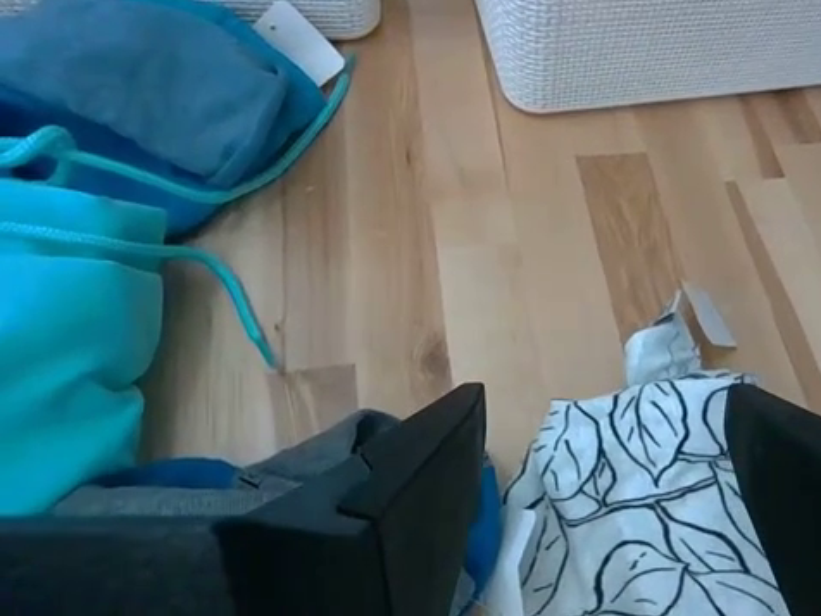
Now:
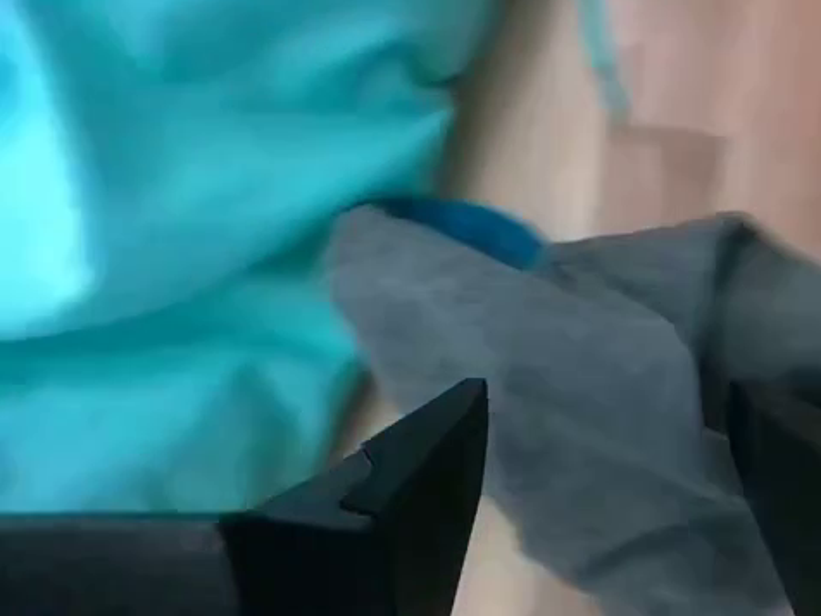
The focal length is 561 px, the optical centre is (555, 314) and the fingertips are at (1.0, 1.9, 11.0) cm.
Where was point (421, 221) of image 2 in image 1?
[136, 483]
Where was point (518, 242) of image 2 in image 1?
[217, 471]
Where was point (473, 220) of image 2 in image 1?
[178, 468]
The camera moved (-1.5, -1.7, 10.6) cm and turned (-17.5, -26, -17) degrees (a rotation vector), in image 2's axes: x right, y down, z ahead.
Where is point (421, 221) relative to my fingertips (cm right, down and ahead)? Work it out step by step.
Same point in image 1: (136, 483)
Lens distortion: small, but there's too little parallax to triangulate reliably
Depth ≈ 14.9 cm
Right of the camera = (x - centre x) × depth / focal length = (421 - 555) × 14.9 / 561 = -3.6 cm
Down from the camera = (y - centre y) × depth / focal length = (221 - 314) × 14.9 / 561 = -2.5 cm
From the fingertips = (right, down, depth) - fingertips = (-3.6, -2.5, 14.9) - (1.0, 1.9, 11.0) = (-4.6, -4.4, 3.9) cm
Would closing now pinch that exact spot? no
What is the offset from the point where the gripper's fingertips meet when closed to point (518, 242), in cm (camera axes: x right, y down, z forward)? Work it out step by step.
Same point in image 1: (217, 471)
Lens distortion: small, but there's too little parallax to triangulate reliably
Depth ≈ 14.4 cm
Right of the camera = (x - centre x) × depth / focal length = (518 - 555) × 14.4 / 561 = -0.9 cm
Down from the camera = (y - centre y) × depth / focal length = (242 - 314) × 14.4 / 561 = -1.8 cm
From the fingertips = (right, down, depth) - fingertips = (-0.9, -1.8, 14.4) - (1.0, 1.9, 11.0) = (-1.9, -3.7, 3.4) cm
Would closing now pinch that exact spot? no
